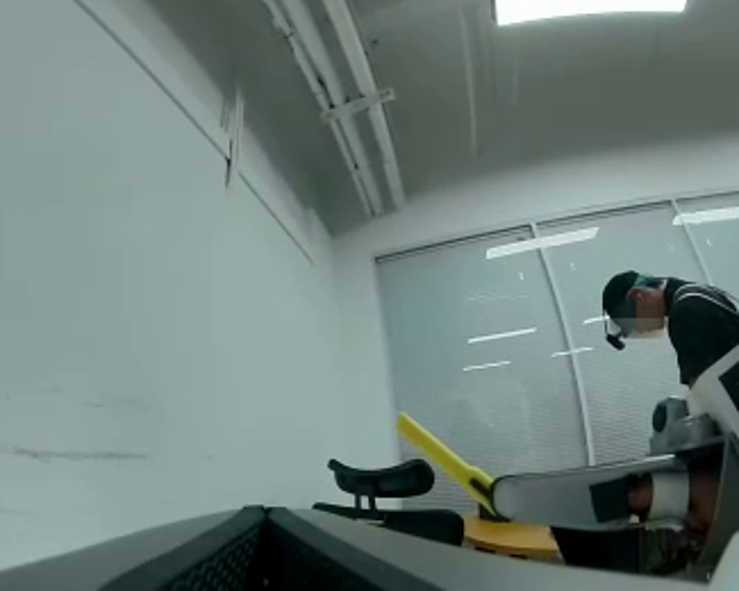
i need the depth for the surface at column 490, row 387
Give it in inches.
75.2 in
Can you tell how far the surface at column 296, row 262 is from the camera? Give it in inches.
65.4 in
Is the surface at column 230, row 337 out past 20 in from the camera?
Yes
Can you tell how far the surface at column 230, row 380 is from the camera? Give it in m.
0.894 m
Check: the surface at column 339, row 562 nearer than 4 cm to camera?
No
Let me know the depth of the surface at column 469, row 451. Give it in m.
1.787 m
